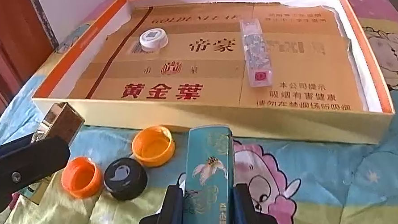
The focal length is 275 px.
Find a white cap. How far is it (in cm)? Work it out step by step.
Position in the image: (153, 40)
Opposite edges: (139, 44), (167, 35)
Size in pixels = √((167 − 139)² + (44 − 35)²) = 29 px
True size ≈ 3.1 cm
Distance = focal length × true size ÷ size in pixels = 275 × 3.1 ÷ 29 = 29.4 cm
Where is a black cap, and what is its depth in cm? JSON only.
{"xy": [125, 179], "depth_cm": 17.5}
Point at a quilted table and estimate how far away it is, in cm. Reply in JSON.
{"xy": [368, 204], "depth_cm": 14.8}
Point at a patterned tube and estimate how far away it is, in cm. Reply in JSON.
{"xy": [255, 53], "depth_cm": 22.8}
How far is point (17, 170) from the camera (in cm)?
10.3
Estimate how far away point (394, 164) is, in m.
0.162
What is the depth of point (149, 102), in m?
0.186
